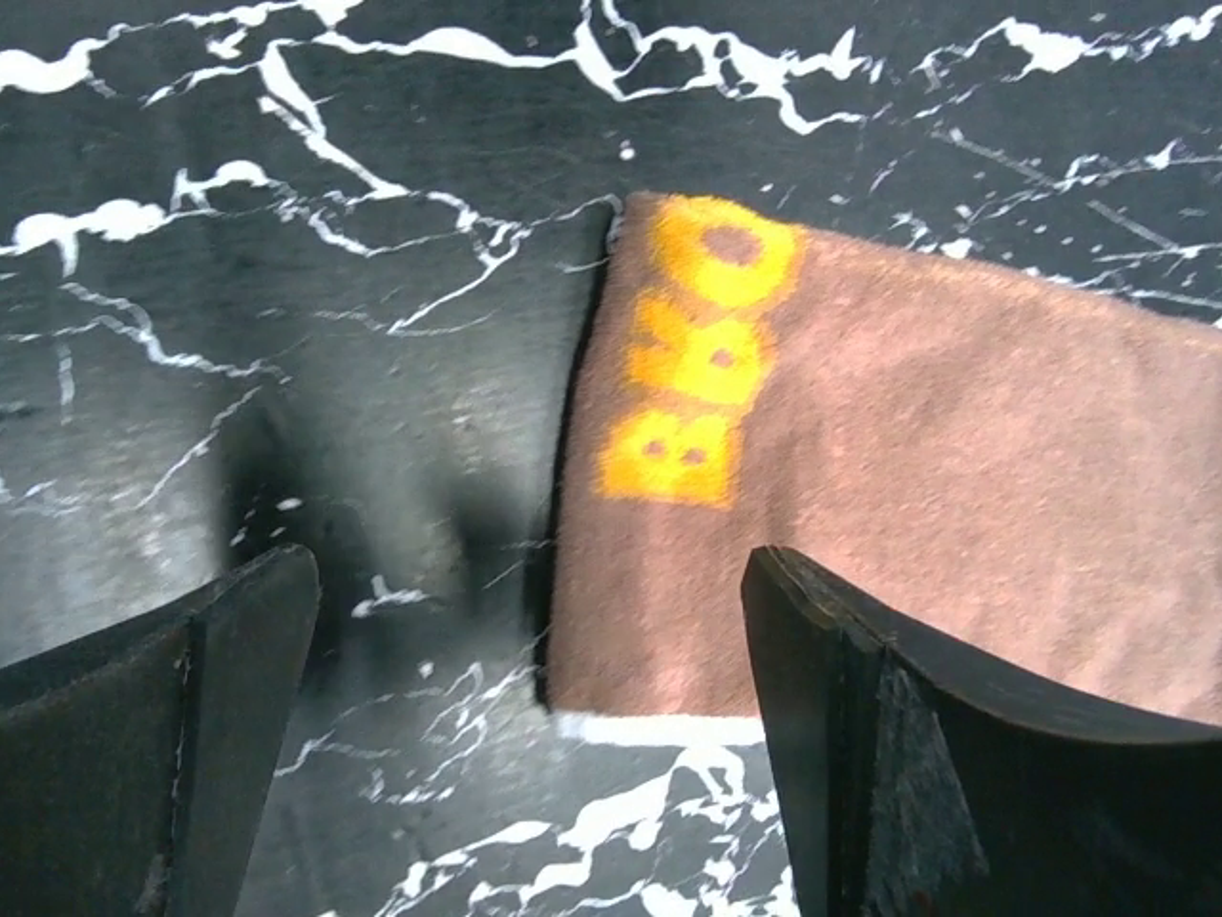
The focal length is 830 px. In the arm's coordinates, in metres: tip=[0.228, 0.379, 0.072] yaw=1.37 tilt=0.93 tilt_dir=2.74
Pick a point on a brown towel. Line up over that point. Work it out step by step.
Brown towel: at (1075, 469)
Where the gripper would land: (476, 543)
Offset right in the picture ≈ 0.166 m
Offset up in the picture ≈ 0.018 m
Picture right, in the arm's axes = (cos(yaw), sin(yaw)) = (cos(1.37), sin(1.37)) = (0.199, 0.980)
Picture up, in the arm's axes = (-sin(yaw), cos(yaw)) = (-0.980, 0.199)
Move = offset right × picture right + offset up × picture up = 0.166 × (0.199, 0.980) + 0.018 × (-0.980, 0.199) = (0.015, 0.166) m
New position = tip + move = (0.228, 0.379) + (0.015, 0.166) = (0.243, 0.545) m
Distance to move = √(0.015² + 0.166²) = 0.167 m
Lined up before the move (within 0.02 m)? 0.167 ≥ 0.02, so no
